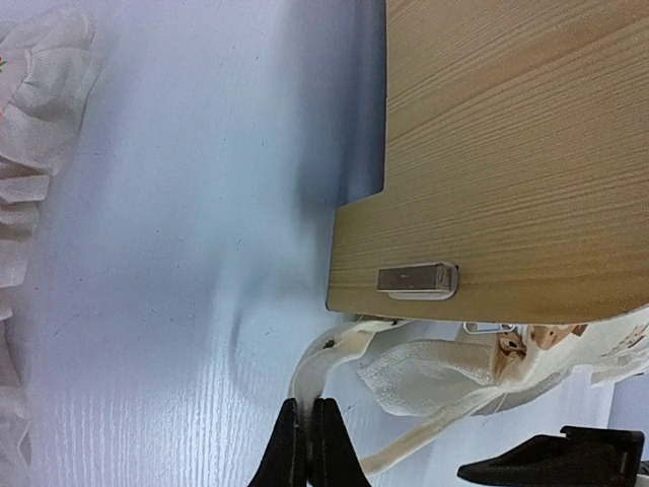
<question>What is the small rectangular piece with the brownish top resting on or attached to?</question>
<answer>It is on the light wooden panel, near its lower edge.</answer>
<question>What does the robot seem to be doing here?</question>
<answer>Pulling or handling a strip of fabric</answer>
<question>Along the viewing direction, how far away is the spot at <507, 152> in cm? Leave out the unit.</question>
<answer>10.7</answer>
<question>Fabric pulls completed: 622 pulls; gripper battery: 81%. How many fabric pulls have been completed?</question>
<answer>622 fabric pulls have been completed.</answer>
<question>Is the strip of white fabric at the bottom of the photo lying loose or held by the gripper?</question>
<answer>It is held between the tips of the black gripper.</answer>
